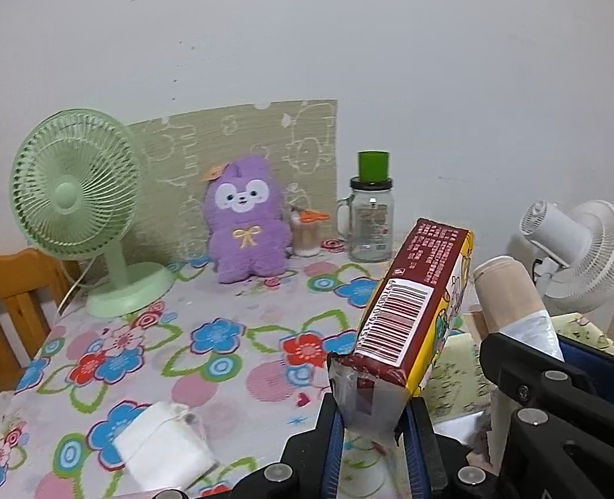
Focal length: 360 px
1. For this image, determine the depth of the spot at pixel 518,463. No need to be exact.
5 centimetres
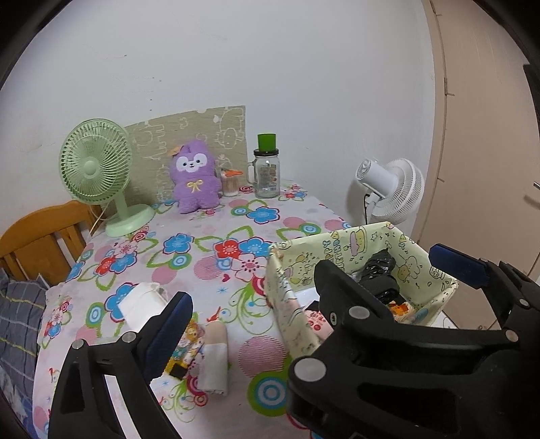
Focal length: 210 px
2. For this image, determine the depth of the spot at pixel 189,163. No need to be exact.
53 centimetres
